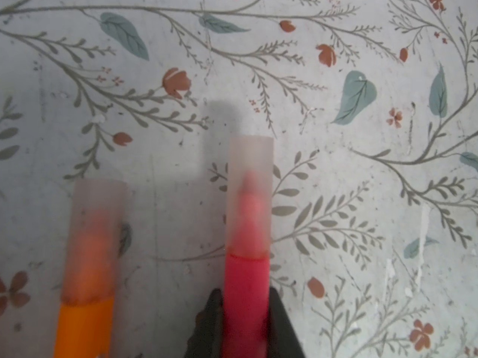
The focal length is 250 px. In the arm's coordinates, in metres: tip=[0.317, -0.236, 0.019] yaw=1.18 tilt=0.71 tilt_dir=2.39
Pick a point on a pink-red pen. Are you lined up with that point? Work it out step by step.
Pink-red pen: at (246, 307)
Where the gripper would land, going straight down: (242, 300)
Error right in the image ≈ -0.004 m
Error up in the image ≈ 0.004 m
Image right, in the arm's axes = (cos(yaw), sin(yaw)) = (cos(1.18), sin(1.18)) = (0.381, 0.925)
Image up, in the arm's axes = (-sin(yaw), cos(yaw)) = (-0.925, 0.381)
Move = error right × image right + error up × image up = -0.004 × (0.381, 0.925) + 0.004 × (-0.925, 0.381) = (-0.005, -0.002) m
Target = tip + move = (0.317, -0.236) + (-0.005, -0.002) = (0.312, -0.238) m
Length of the move = √((-0.005)² + (-0.002)²) = 0.005 m
Lined up (within 0.02 m)? 0.005 < 0.02, so yes
